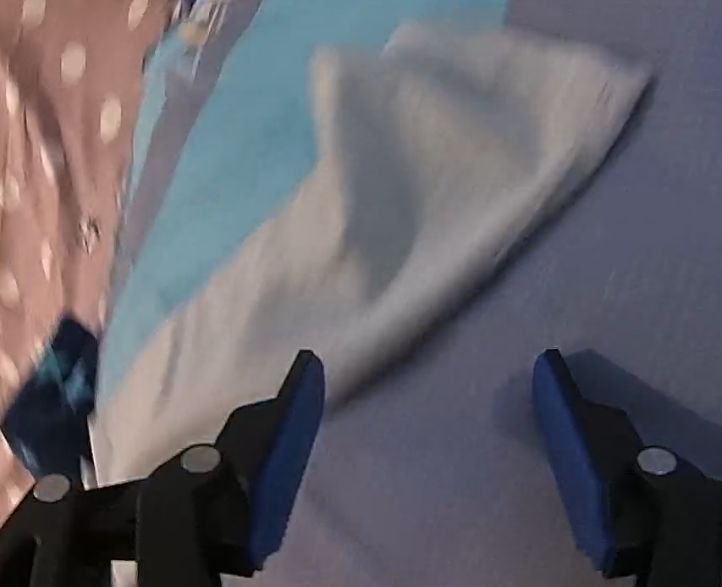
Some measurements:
Question: For point 592,577 and point 404,529, whose distance to the camera is larger?
Answer: point 404,529

Question: Depth estimate for point 46,548, please. Report lengths in cm. Round it. Write numbers in words.
Answer: six centimetres

Question: Point 303,409 vs point 406,508, which is nearer the lens?
Answer: point 303,409

Question: Give the 3D distance separating point 46,548 and point 404,529. Report lengths in cm. Round it. Write numbers in words.
Answer: ten centimetres

Question: Hey, which is nearer the camera, point 395,329 or point 720,509?
Answer: point 720,509

Question: How far are point 406,508 and point 592,577 from each other? Report lengths in cm. Round it. Write numbers in words.
Answer: six centimetres

